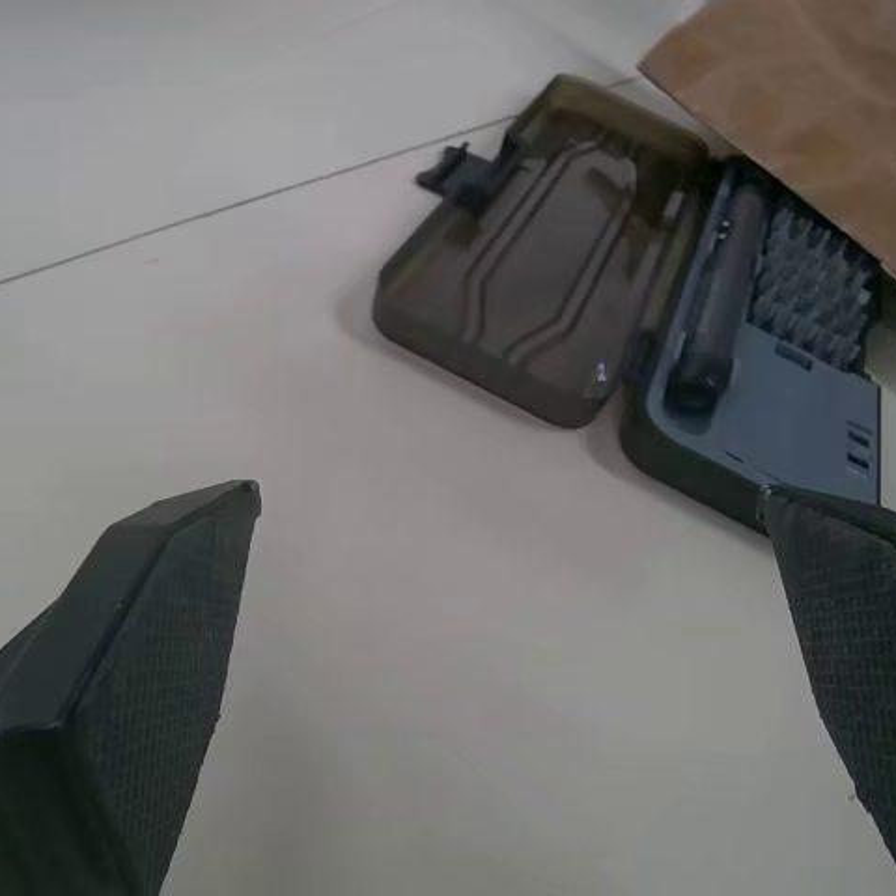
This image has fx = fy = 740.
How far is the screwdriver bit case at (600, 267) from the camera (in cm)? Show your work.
Physical span ≈ 18.2 cm
Edge pixels: (422, 174), (878, 412)
Span in pixels = √((878 - 422)² + (412 - 174)²) = 514 px
Distance from the camera = focal length · physical span / span in pixels = 740 · 18.2 / 514 = 26.2 cm
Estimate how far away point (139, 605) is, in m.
0.066
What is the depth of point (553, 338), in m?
0.232
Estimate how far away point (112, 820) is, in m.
0.061
